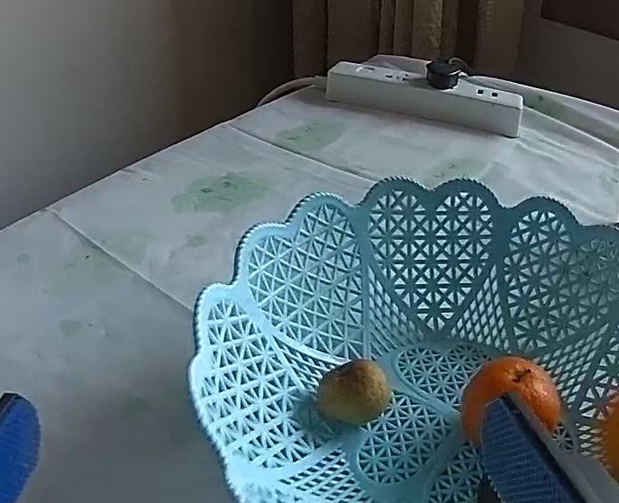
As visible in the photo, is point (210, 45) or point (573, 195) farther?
point (210, 45)

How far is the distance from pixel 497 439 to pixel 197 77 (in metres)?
0.760

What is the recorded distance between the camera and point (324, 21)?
2.661ft

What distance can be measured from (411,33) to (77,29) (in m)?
0.454

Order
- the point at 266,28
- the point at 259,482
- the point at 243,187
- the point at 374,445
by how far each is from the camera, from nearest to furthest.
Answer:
the point at 259,482
the point at 374,445
the point at 243,187
the point at 266,28

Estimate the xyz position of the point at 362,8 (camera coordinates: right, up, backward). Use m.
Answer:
(0.086, 0.364, -0.776)

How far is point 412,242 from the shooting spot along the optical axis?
0.885ft

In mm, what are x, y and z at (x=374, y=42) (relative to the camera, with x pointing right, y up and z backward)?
(103, 317, -801)

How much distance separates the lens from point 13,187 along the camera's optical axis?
603 mm

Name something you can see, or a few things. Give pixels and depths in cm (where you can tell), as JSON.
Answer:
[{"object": "orange", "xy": [519, 380]}, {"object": "small brownish fruit", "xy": [354, 391], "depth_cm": 20.4}, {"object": "light-blue lattice basket", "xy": [442, 241], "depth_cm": 27.2}]

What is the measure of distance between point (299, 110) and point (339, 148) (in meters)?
0.087

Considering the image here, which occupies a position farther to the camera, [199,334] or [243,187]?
[243,187]

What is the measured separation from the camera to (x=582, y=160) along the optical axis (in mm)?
446

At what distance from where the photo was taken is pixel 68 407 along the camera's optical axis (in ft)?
0.693

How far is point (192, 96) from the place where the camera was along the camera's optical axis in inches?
30.85

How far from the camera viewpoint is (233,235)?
32.4 centimetres

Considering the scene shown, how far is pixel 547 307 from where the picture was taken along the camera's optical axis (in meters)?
0.256

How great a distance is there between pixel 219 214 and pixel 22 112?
15.35 inches
